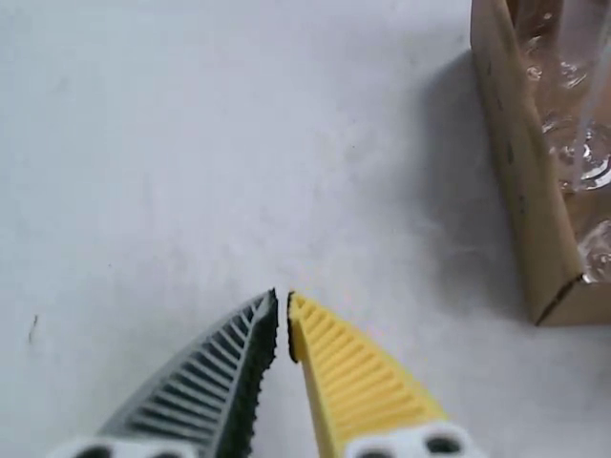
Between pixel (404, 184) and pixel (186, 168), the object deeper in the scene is pixel (186, 168).
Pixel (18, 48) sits thirty-five centimetres from the camera.
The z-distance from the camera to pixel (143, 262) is twenty-two centimetres.
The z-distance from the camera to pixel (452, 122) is twenty-one centimetres.
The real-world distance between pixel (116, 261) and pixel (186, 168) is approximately six centimetres.
